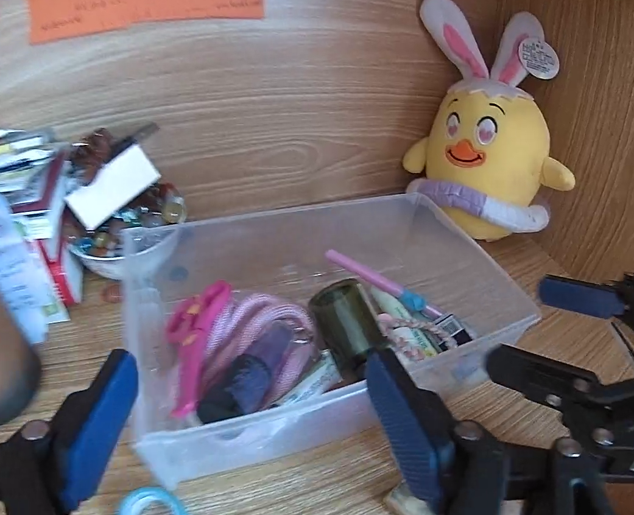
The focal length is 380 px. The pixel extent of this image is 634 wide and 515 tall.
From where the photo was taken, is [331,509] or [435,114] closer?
[331,509]

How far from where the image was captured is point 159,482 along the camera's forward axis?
18.1 centimetres

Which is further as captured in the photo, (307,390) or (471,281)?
(471,281)

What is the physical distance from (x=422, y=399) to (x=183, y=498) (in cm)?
17.2

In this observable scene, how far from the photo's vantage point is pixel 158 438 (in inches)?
5.30

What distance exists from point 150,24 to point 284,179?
21.8 centimetres

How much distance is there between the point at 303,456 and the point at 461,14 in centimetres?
44.4

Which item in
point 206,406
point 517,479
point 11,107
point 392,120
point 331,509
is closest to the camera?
point 517,479

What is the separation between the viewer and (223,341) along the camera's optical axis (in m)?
0.226

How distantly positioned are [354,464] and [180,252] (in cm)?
19.7

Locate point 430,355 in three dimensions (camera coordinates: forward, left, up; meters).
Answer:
(0.256, -0.083, -0.069)

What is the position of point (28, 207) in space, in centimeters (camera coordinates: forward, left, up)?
(19.4, 18.9, 3.5)

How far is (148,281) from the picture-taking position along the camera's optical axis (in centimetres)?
27.7

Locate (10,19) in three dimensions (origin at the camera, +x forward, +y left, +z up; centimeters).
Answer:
(18.1, 23.9, 20.2)

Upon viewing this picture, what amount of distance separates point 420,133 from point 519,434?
0.366m

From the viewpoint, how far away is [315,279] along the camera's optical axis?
0.336 meters

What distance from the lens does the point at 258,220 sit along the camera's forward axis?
0.911ft

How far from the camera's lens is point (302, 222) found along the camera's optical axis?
29.6cm

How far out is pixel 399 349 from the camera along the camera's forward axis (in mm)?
249

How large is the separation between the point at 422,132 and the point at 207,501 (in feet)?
1.503

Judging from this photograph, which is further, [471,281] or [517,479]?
[471,281]

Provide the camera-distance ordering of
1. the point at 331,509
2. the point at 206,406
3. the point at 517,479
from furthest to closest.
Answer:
the point at 331,509 → the point at 206,406 → the point at 517,479

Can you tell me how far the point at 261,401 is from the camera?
18.6cm
